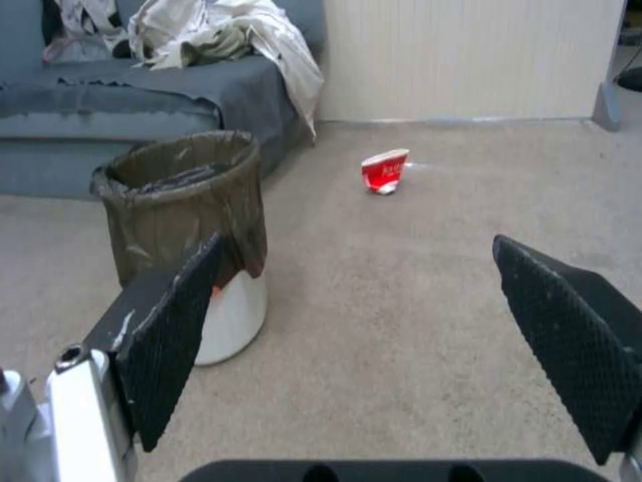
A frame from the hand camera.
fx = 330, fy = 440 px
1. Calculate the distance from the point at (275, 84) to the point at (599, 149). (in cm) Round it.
approx. 107 centimeters
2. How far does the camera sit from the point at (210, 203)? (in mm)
approx. 442 millimeters
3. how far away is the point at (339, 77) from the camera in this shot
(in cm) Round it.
approx. 148 centimeters
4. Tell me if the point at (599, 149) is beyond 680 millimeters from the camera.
yes
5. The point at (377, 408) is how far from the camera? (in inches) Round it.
approx. 18 inches
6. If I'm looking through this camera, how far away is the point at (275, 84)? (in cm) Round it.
approx. 108 centimeters
